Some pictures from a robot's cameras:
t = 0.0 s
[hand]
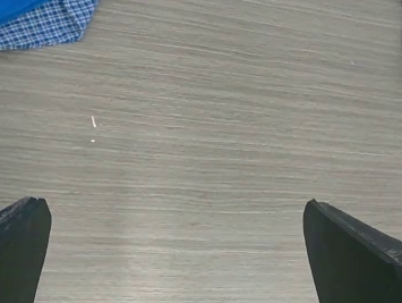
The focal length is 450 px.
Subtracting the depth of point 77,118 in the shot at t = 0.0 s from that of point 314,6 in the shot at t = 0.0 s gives 11 cm.
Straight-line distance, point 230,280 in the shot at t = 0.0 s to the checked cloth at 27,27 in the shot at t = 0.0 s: 29 cm.
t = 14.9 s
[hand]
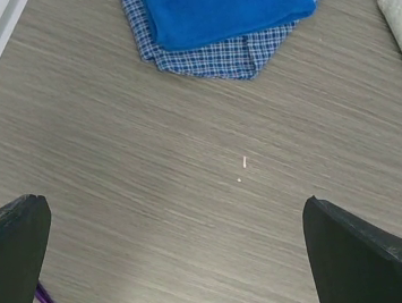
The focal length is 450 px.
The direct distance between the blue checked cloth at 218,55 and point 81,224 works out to 20 cm.
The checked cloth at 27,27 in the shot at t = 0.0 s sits 39 cm from the camera.
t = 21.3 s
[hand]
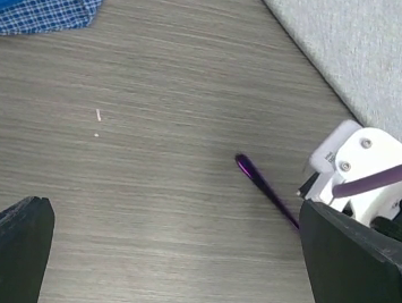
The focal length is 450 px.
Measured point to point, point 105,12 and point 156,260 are 22 cm apart.
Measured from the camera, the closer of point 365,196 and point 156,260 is point 365,196.
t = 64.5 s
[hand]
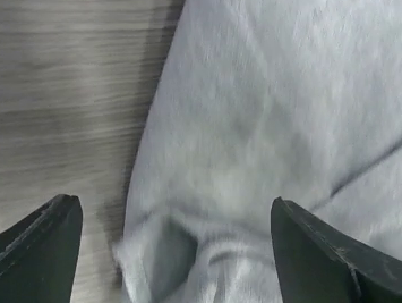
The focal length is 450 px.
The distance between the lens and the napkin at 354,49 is 20 cm.
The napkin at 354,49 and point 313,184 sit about 6 cm from each other.
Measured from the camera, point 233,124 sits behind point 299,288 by 7 cm.
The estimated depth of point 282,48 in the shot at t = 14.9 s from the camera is 44 cm.
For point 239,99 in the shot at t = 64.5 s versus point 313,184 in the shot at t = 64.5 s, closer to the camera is point 239,99 in the shot at t = 64.5 s.
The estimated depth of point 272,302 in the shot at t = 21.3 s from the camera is 40 cm.
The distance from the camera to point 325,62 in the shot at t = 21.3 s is 44 cm.
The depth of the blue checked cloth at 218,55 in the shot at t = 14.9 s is 41 cm.
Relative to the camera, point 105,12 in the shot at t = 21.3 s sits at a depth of 39 cm.
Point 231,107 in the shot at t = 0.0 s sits 44 cm from the camera.
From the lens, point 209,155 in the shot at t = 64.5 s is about 18 cm away.
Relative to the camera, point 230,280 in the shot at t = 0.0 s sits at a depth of 41 cm.
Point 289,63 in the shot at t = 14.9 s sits 43 cm from the camera.
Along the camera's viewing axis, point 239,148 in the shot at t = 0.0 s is 44 cm out.
